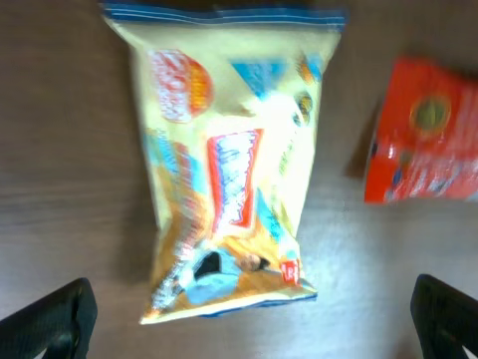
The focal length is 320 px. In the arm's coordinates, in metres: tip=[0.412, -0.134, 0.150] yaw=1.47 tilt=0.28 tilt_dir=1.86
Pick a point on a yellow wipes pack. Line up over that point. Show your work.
Yellow wipes pack: pixel (229, 65)
Spot straight below the gripper: (206, 172)
Error right in the image ≈ 0.016 m
Error up in the image ≈ 0.063 m
Image right, in the arm's axes = (cos(yaw), sin(yaw)) = (cos(1.47), sin(1.47)) = (0.101, 0.995)
Image up, in the arm's axes = (-sin(yaw), cos(yaw)) = (-0.995, 0.101)
Move = error right × image right + error up × image up = 0.016 × (0.101, 0.995) + 0.063 × (-0.995, 0.101) = (-0.061, 0.022) m
New position = tip + move = (0.412, -0.134) + (-0.061, 0.022) = (0.351, -0.112) m
Length of the move = √((-0.061)² + 0.022²) = 0.065 m
Already lined up (within 0.02 m)? 0.065 ≥ 0.02, so no
